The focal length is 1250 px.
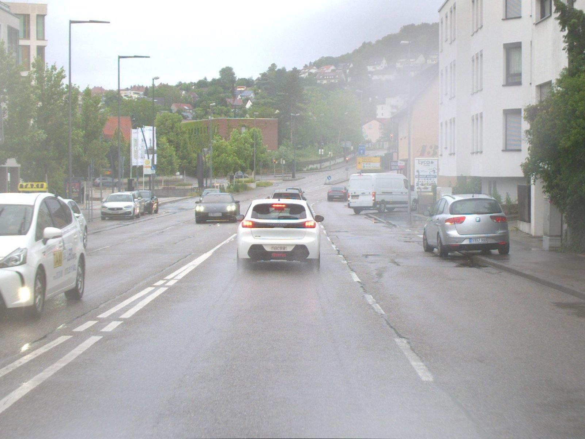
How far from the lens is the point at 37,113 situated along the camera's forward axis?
61689 millimetres

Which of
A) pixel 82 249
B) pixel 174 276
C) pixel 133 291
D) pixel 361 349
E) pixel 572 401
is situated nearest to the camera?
pixel 572 401

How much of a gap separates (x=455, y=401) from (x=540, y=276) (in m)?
14.3

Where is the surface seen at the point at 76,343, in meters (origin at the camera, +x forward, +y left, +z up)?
(13.00, 2.24, -1.28)

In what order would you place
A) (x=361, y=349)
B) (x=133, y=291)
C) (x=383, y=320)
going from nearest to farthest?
(x=361, y=349), (x=383, y=320), (x=133, y=291)

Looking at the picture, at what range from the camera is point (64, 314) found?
53.4 feet

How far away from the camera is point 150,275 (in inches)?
928

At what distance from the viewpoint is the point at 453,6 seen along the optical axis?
67249mm

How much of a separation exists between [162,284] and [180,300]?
329 centimetres

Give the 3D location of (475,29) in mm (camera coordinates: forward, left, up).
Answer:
(60864, -8867, 9151)

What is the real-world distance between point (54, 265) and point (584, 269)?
12494 millimetres

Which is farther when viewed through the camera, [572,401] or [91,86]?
[91,86]

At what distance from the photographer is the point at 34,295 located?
607 inches

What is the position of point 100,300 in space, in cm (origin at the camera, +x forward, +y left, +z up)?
(1815, 278, -117)

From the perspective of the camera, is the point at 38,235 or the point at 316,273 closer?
the point at 38,235

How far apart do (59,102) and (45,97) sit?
13059 mm

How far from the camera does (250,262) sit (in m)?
22.8

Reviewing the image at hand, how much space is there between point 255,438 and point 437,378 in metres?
3.19

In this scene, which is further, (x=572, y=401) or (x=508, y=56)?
(x=508, y=56)

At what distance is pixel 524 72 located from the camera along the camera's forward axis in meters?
53.9

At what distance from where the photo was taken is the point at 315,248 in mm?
24373

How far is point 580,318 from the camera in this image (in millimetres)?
16330

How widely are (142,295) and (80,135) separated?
56176 millimetres
